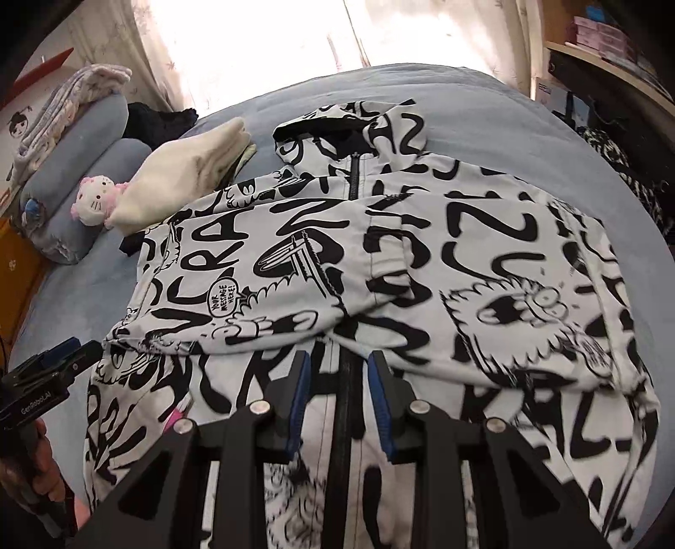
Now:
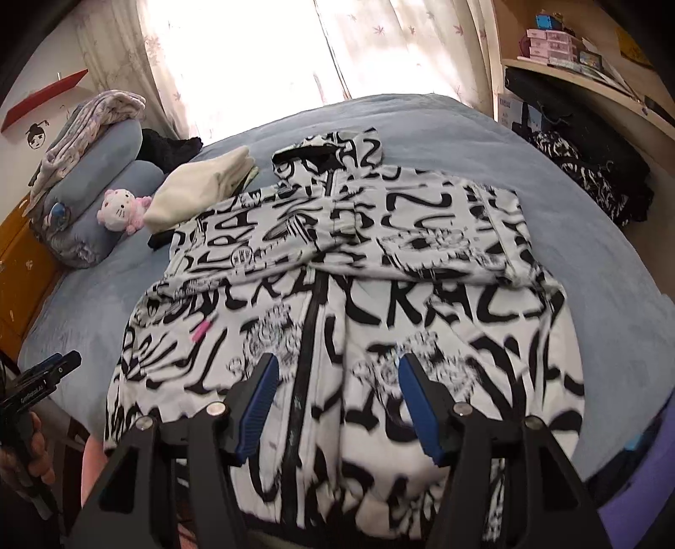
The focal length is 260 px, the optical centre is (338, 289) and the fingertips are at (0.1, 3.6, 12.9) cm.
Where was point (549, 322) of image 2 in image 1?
[637, 456]
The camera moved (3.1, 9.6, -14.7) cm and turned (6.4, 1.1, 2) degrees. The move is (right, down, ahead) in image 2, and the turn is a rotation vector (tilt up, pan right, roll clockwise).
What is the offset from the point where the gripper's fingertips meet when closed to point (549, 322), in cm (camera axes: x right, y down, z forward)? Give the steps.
Same point in image 1: (637, 456)
Lens distortion: too large to triangulate
Estimated depth ≈ 18.9 cm
Right of the camera ≈ 20.4 cm
Down from the camera ≈ 3.1 cm
Offset = (right, down, depth) − fingertips = (20.4, 3.1, 18.9) − (0.1, 3.6, 12.9) = (20.3, -0.5, 6.0) cm
Between the fingers? no
